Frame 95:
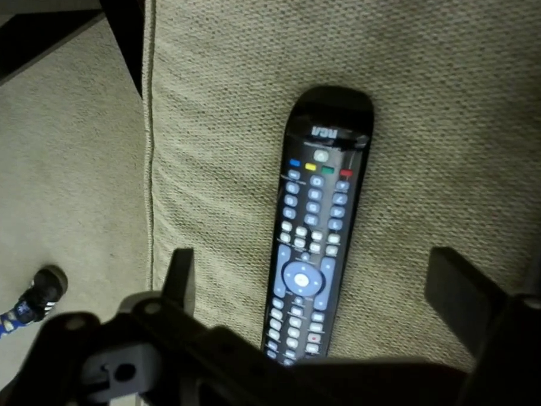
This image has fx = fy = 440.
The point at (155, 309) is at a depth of 111 millimeters.
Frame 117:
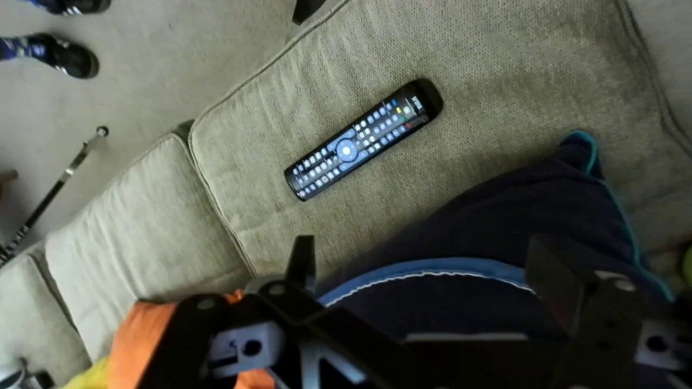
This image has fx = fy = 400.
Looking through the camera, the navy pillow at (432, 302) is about 299 millimeters away.
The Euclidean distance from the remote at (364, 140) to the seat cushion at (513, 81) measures 160 millimeters.
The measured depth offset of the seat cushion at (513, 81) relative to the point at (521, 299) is 114 millimeters.
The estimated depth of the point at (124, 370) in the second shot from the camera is 555 millimeters.
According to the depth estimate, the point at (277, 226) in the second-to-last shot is 261 millimeters from the camera.
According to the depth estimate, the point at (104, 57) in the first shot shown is 734 millimeters from the camera.
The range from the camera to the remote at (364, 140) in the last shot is 436 millimeters.
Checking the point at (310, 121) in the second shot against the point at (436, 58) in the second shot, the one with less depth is the point at (436, 58) in the second shot.
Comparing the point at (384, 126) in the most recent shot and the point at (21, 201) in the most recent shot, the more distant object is the point at (21, 201) in the most recent shot.
